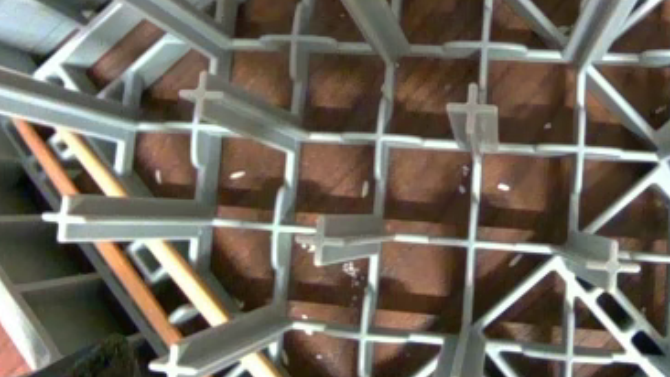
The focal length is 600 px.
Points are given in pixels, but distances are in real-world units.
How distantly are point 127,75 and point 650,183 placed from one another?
220 millimetres

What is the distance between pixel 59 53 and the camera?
0.28 m

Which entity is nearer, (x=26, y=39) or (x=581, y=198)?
(x=581, y=198)

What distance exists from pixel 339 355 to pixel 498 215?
0.290 feet

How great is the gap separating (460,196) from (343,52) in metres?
0.08

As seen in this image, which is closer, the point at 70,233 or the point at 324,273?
the point at 70,233

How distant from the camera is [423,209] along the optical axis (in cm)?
24.6

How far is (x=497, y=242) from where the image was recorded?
0.22m

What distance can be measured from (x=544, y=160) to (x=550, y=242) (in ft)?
0.11

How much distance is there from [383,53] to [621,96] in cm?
9.7

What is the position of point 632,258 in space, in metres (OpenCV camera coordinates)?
(0.108, 0.026, 0.204)

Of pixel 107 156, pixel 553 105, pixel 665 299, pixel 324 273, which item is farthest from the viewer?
pixel 107 156

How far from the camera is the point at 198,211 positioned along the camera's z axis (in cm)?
24.9

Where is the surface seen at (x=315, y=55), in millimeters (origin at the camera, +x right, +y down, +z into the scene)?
(-8, -58, 260)

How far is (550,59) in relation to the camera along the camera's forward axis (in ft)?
0.73

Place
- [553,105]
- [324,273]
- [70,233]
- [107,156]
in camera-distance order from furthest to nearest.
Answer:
1. [107,156]
2. [324,273]
3. [553,105]
4. [70,233]

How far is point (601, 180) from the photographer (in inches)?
8.81

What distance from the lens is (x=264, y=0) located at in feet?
0.88

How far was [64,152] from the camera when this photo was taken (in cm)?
27.2

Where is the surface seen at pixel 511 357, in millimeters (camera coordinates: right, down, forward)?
(69, 66, 226)

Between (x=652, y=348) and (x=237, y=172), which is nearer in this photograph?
(x=652, y=348)

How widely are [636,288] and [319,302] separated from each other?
127 millimetres

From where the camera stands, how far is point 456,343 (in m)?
0.22
